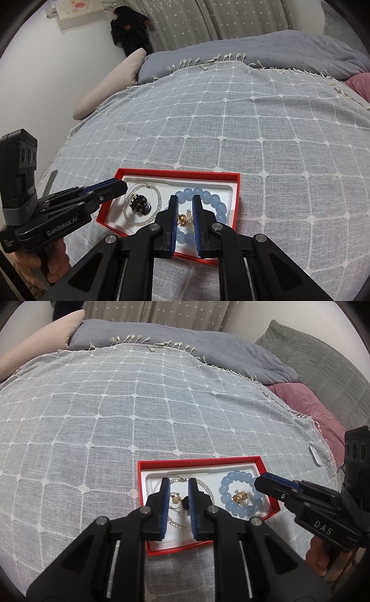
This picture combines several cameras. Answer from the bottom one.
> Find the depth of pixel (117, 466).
188 millimeters
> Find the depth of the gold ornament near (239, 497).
166 millimeters
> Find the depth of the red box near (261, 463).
193 millimeters
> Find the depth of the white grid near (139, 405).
275 millimeters
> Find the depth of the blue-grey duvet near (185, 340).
579 millimeters
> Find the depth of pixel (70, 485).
148 millimeters
